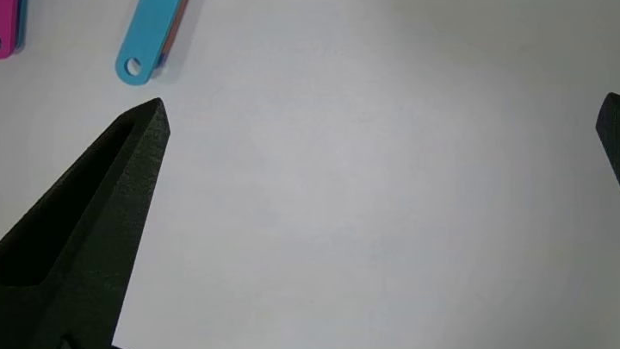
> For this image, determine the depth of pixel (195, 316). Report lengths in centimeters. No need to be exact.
34 cm.
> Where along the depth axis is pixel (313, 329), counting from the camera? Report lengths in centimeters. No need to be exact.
33 cm.
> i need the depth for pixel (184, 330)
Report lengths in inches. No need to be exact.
14 in.
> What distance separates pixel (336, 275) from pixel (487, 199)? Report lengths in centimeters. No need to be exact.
9 cm.
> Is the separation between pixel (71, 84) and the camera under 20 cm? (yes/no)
No.
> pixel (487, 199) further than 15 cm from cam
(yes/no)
Yes.
